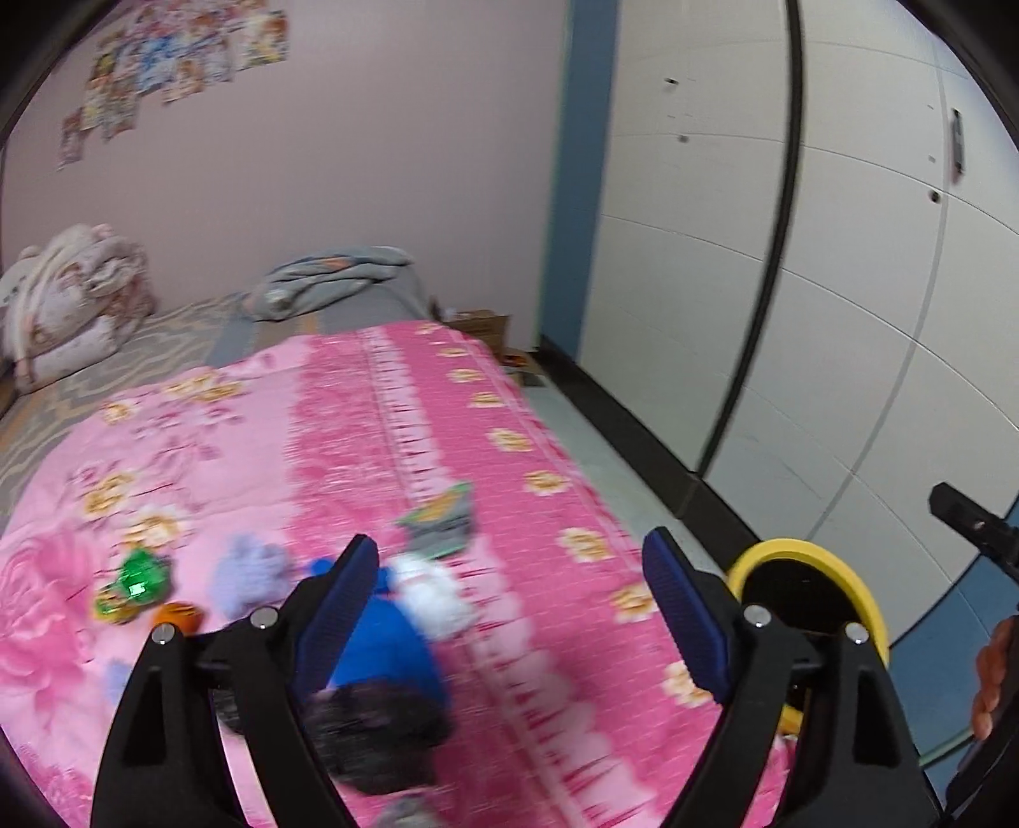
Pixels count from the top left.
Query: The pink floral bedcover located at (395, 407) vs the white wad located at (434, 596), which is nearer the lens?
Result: white wad
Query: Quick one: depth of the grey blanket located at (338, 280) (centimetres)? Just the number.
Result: 105.4
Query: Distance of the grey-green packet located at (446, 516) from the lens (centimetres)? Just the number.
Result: 30.7
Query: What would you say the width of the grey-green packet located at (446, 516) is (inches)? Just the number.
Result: 2.4
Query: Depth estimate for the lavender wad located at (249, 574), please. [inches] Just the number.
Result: 9.3
